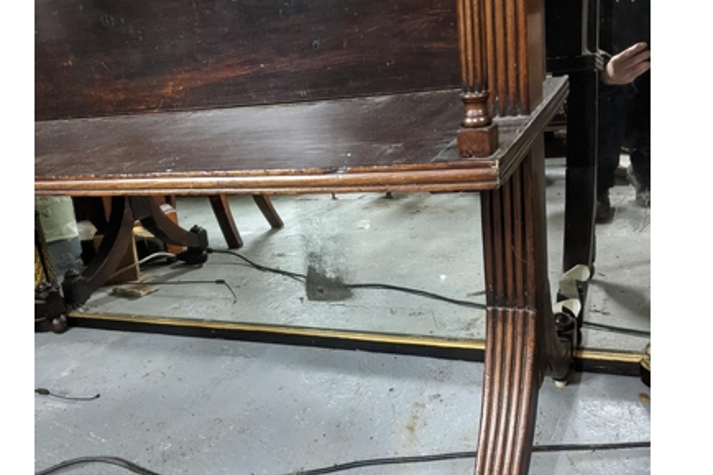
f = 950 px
**Question:** If I'm looking through this camera, how far away is the wooden moulding trim seen at (335, 334)? No need to be exact.
**Answer:** 1.6 metres.

**Question:** What is the depth value of the reeded splayed leg seen at (505, 413)? No need to be exact.
**Answer:** 1.0 metres.

**Question:** What's the depth to pixel (230, 419)? No need to be exact.
**Answer:** 1.4 metres.

**Question:** Which object has the greater depth, pixel (53, 212) or pixel (209, 331)?
**Answer:** Pixel (53, 212).

